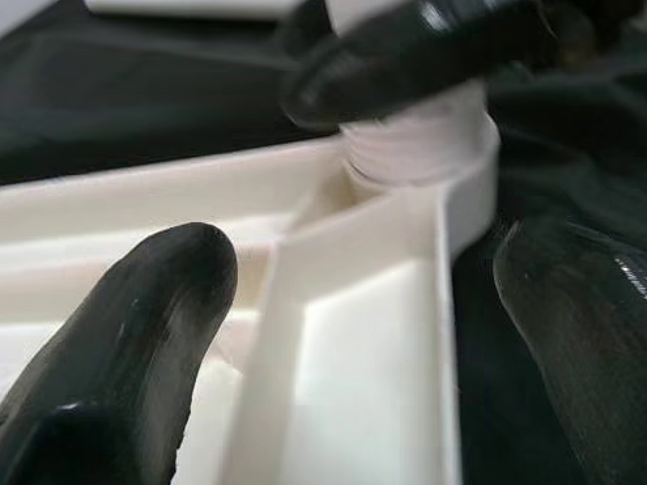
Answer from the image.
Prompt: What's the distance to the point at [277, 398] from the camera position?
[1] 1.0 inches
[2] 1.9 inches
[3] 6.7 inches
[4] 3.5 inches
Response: 3

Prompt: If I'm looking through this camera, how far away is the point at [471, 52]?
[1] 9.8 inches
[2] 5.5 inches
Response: 2

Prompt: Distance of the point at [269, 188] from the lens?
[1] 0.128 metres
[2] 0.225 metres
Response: 2

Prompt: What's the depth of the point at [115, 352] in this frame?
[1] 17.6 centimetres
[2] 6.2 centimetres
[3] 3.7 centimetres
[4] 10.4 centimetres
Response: 2

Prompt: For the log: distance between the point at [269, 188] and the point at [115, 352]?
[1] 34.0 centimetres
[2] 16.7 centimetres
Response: 2

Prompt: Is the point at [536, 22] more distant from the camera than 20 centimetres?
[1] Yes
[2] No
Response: 2

